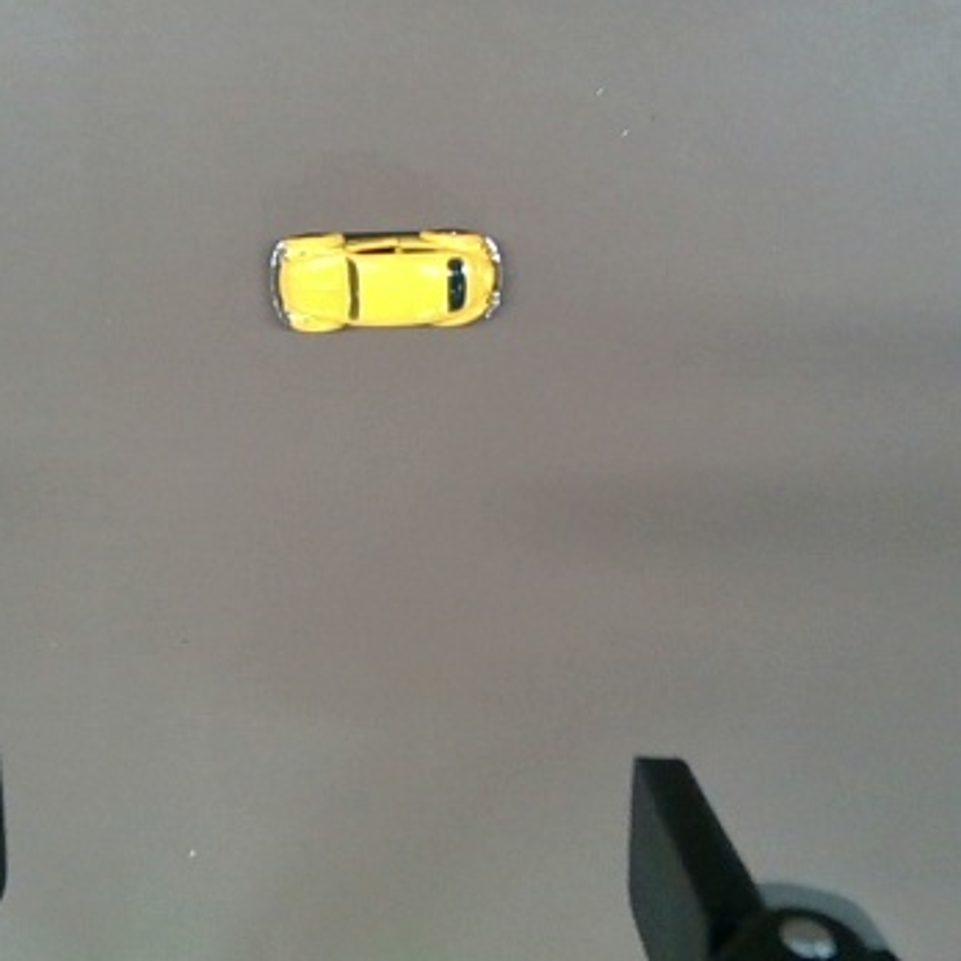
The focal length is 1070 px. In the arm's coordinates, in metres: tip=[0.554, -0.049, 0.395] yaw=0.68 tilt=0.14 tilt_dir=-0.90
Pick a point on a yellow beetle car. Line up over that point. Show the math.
Yellow beetle car: at (385, 280)
Going straight down, the gripper lands at: (366, 323)
Error right in the picture ≈ 0.009 m
Error up in the picture ≈ 0.022 m
Picture right, in the arm's axes = (cos(yaw), sin(yaw)) = (cos(0.68), sin(0.68)) = (0.778, 0.629)
Picture up, in the arm's axes = (-sin(yaw), cos(yaw)) = (-0.629, 0.778)
Move = error right × picture right + error up × picture up = 0.009 × (0.778, 0.629) + 0.022 × (-0.629, 0.778) = (-0.007, 0.023) m
Target = tip + move = (0.554, -0.049) + (-0.007, 0.023) = (0.547, -0.026) m
Length of the move = √((-0.007)² + 0.023²) = 0.024 m
Lined up before the move (within 0.02 m)? 0.024 ≥ 0.02, so no
